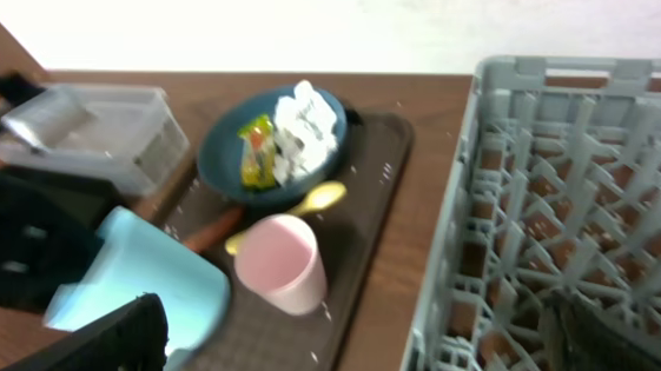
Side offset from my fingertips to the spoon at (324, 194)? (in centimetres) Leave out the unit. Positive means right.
-2.9
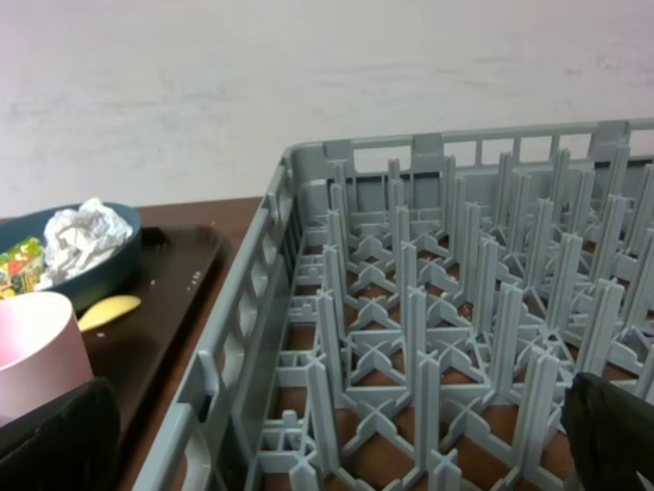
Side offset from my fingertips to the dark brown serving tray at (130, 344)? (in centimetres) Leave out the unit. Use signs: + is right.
-17.0
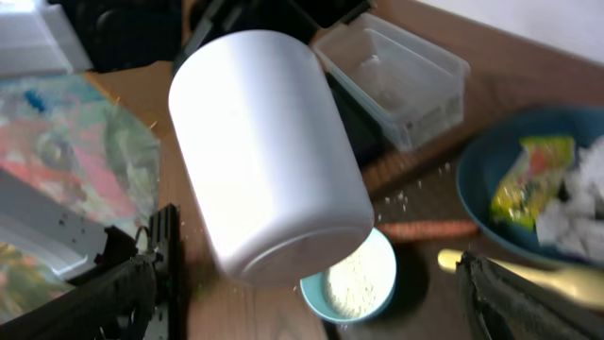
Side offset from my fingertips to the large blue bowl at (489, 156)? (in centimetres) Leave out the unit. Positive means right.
24.1
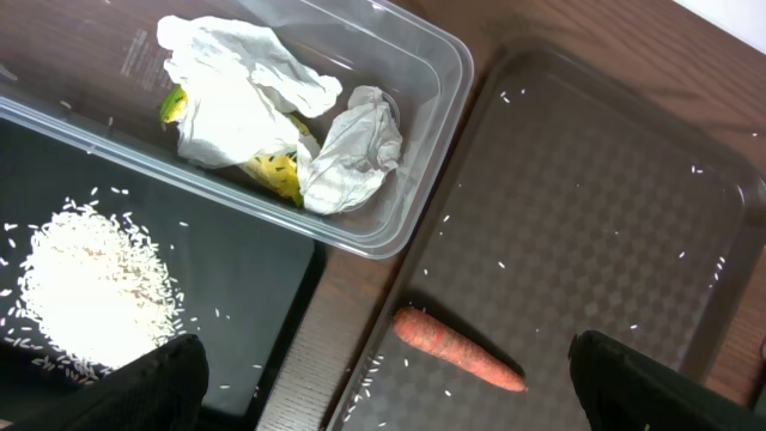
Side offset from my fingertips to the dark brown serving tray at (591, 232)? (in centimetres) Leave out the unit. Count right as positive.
18.0
